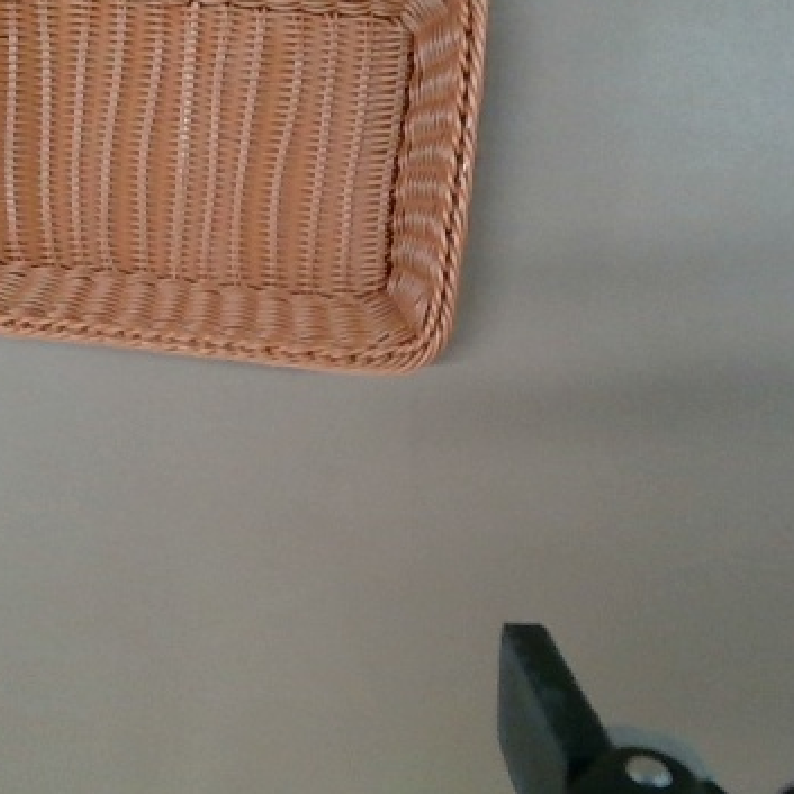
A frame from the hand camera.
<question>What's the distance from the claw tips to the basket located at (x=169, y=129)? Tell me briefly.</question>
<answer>The separation between the fingertips and the basket located at (x=169, y=129) measures 43.4 centimetres.</answer>
